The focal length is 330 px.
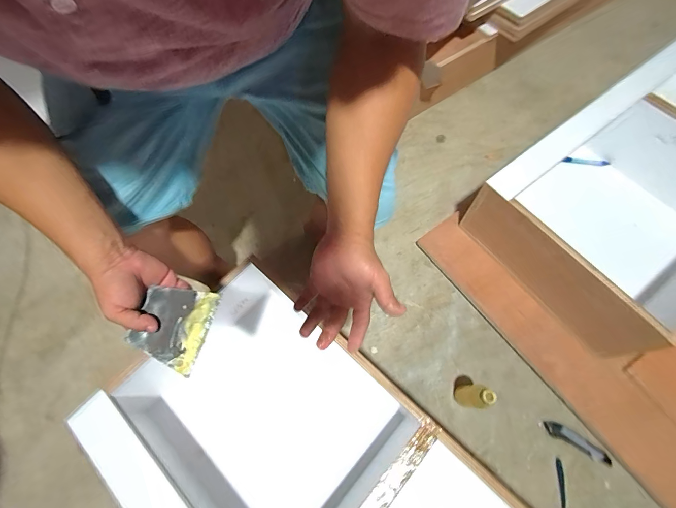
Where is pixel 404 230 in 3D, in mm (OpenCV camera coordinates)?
(212, -75, 1046)

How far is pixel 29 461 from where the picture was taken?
2.764 ft

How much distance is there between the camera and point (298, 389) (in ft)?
3.03

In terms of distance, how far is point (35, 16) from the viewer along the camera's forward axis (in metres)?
0.18

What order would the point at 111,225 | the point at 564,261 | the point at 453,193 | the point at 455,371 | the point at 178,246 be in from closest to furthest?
the point at 111,225 < the point at 178,246 < the point at 564,261 < the point at 455,371 < the point at 453,193

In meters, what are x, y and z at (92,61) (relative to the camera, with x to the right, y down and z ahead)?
(-0.168, -0.132, 0.225)

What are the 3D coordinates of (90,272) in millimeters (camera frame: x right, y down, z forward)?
(-302, 22, 401)

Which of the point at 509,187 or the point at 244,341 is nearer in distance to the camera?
the point at 509,187

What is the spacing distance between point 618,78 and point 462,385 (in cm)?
117.1

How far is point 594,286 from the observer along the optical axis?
713 millimetres

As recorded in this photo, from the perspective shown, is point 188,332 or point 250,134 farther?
point 250,134

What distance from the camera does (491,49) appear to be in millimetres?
1227

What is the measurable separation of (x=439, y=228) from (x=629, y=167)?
607 mm

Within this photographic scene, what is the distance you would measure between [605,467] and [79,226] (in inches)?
45.96

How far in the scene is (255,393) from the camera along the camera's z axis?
0.89 m

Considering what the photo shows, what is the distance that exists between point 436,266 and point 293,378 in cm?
52.8

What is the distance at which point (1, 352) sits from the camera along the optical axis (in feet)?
3.08

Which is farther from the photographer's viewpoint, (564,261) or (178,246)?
(564,261)

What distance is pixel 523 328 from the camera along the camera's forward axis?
89.6 cm

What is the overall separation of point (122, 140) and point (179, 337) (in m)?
0.28

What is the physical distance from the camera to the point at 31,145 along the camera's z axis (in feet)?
1.17

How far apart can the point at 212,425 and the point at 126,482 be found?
0.762 ft

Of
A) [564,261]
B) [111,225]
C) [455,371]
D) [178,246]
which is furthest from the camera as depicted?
[455,371]
